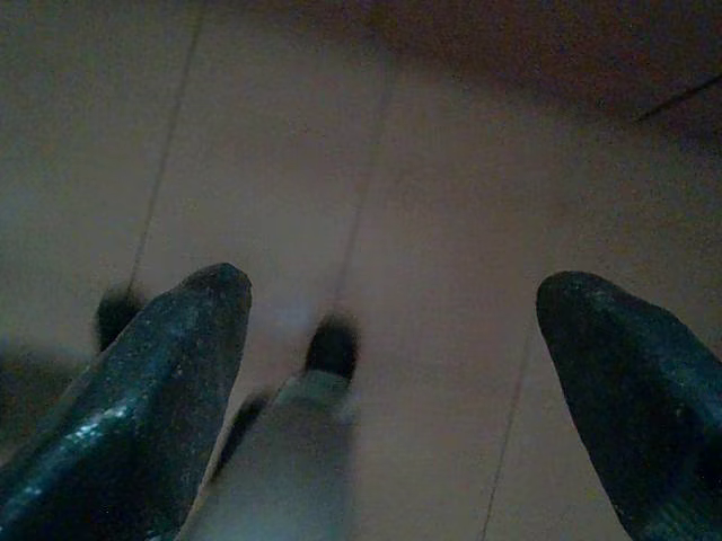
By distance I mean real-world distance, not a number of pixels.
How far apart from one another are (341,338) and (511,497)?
1.133 feet

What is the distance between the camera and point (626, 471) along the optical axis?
70mm

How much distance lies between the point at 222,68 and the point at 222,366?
66.2cm

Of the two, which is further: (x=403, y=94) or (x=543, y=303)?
(x=403, y=94)

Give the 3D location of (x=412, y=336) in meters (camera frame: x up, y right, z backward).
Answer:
(-0.107, 0.077, -0.659)

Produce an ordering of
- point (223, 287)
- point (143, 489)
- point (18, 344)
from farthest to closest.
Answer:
point (18, 344), point (223, 287), point (143, 489)

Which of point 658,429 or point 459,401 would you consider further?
point 459,401

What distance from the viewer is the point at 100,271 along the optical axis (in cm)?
63.0

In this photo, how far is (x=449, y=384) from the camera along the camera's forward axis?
65.8cm

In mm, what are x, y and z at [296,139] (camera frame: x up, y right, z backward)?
(178, -91, -655)

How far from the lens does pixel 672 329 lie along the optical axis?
69 millimetres

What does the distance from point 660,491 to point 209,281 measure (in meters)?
0.078

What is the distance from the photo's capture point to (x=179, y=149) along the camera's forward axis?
2.116 ft

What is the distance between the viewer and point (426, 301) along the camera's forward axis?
66.0 cm

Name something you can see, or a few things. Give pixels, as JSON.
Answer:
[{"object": "floor", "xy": [451, 225]}]

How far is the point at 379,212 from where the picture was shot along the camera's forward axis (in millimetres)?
662

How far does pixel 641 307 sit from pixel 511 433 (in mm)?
658

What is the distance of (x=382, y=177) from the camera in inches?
26.03
